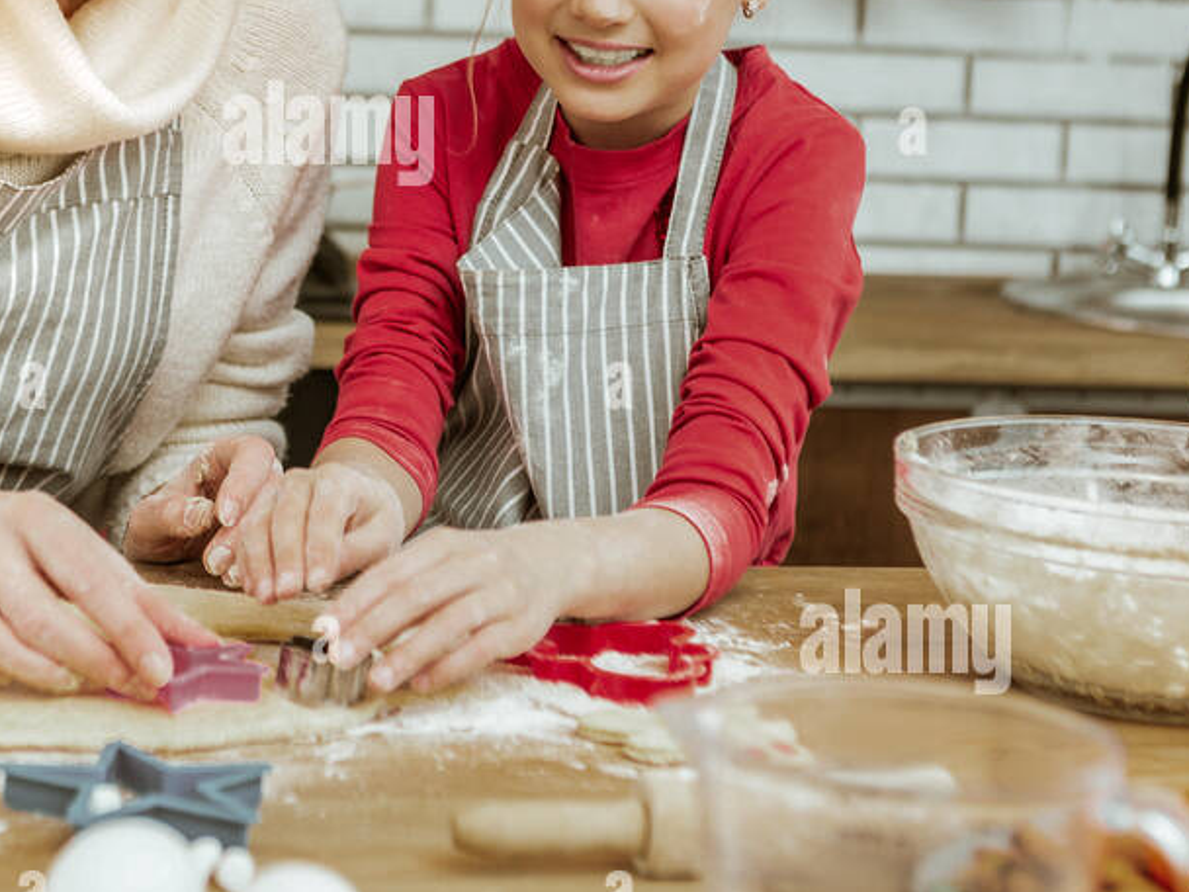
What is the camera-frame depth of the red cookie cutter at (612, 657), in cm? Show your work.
Edge pixels: (512, 664), (713, 661)
True size across the view ~ 11.9 cm
Apparent size = sqrt((713 - 512)**2 + (664 - 661)**2) = 201 px
Focal length ~ 2110 px
Depth = focal length * true size / apparent size = 2110 * 11.9 / 201 = 124.9 cm
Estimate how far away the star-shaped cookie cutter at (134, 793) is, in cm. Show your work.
Edge pixels: (1, 772), (261, 801)
True size across the view ~ 11.7 cm
Apparent size = sqrt((261 - 1)**2 + (801 - 772)**2) = 262 px
Depth = focal length * true size / apparent size = 2110 * 11.7 / 262 = 94.2 cm
